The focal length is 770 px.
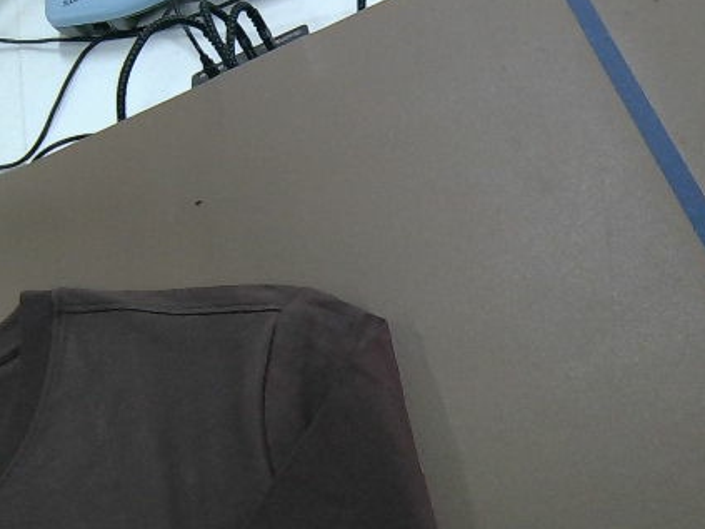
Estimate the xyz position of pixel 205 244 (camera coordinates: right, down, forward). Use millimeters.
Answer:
(-74, -10, 396)

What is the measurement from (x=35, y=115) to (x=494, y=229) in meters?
0.457

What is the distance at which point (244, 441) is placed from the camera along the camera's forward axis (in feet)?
1.101

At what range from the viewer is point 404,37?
41.6 centimetres

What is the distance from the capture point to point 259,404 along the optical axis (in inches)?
13.47

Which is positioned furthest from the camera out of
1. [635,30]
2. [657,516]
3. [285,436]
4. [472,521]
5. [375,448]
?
[635,30]

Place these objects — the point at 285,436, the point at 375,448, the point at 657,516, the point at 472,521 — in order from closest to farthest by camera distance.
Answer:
the point at 657,516 < the point at 472,521 < the point at 375,448 < the point at 285,436

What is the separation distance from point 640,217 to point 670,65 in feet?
0.266

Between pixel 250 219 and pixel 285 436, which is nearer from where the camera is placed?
pixel 285 436

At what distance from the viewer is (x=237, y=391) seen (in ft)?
1.146

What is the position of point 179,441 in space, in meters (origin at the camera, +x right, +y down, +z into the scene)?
(-0.078, 0.079, 0.347)

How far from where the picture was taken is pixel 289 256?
1.233ft

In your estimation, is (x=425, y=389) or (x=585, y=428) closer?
(x=585, y=428)

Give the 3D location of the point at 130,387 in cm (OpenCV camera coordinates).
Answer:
(-10.5, 5.9, 36.9)

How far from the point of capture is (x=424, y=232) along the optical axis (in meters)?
0.356

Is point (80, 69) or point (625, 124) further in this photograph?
point (80, 69)

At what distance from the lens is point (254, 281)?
0.376 metres

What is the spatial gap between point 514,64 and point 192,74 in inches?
11.88

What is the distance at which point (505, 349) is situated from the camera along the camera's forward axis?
0.316m

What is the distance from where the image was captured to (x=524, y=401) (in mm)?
303

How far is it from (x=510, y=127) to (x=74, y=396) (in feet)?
0.807

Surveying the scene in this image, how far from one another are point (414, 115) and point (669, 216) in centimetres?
13.5

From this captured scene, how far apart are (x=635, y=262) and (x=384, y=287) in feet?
0.360
